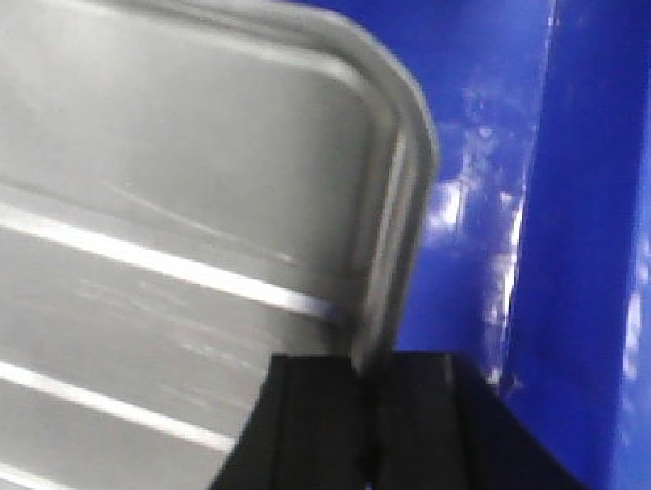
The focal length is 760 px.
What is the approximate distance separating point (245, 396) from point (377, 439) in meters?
0.060

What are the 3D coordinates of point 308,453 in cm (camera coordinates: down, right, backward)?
(2.4, -0.2, -8.9)

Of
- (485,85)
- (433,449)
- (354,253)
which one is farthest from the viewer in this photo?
(485,85)

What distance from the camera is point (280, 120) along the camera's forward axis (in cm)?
12.6

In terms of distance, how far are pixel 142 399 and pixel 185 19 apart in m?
0.075

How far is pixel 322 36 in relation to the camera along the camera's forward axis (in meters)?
0.112

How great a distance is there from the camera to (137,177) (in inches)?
5.60

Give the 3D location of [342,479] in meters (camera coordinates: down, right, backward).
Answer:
(0.025, 0.002, -0.084)

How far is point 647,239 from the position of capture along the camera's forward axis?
16.2 centimetres

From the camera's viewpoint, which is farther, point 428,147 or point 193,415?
point 193,415

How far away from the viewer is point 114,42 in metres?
0.130

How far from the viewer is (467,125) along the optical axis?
30.7 centimetres

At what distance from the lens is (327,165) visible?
0.127 m

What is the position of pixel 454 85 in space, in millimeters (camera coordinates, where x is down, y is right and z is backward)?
(-66, 54, -311)

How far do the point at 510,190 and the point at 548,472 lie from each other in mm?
228

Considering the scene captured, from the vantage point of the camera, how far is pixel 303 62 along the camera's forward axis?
0.392 ft

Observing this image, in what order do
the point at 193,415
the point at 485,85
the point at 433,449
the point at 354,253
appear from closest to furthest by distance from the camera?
the point at 433,449 → the point at 354,253 → the point at 193,415 → the point at 485,85

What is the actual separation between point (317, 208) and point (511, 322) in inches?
6.82

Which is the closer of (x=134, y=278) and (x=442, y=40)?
(x=134, y=278)

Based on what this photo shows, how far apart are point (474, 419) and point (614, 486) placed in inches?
3.20

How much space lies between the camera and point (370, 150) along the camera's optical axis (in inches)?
4.83

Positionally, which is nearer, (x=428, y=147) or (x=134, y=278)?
(x=428, y=147)

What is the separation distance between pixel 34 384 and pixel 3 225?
0.032 m
